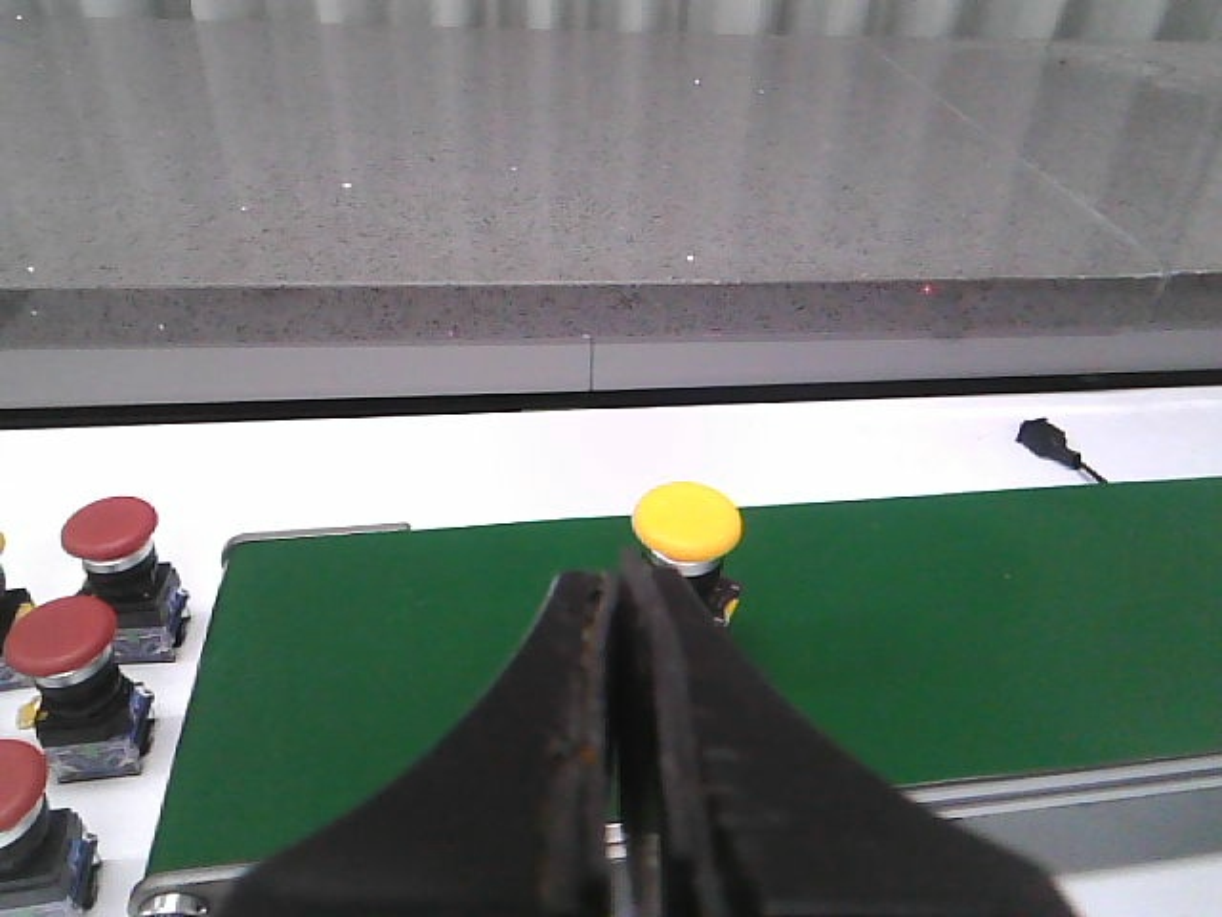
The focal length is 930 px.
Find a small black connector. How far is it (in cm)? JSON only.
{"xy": [1041, 438], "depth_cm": 60.1}
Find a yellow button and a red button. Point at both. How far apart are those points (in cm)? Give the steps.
Yellow button: pixel (684, 520), depth ≈ 31.7 cm
Red button: pixel (107, 530), depth ≈ 40.2 cm
Gap in the image plane ≈ 24.0 cm
Depth gap = 40.2 - 31.7 = 8.5 cm
Total distance = √(gap in the image plane² + depth gap²) = √(24.0² + 8.5²) = 25.5 cm
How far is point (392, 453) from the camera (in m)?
0.575
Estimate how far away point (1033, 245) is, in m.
0.637
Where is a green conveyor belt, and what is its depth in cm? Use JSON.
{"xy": [1016, 631], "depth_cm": 38.4}
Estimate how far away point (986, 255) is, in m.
0.619
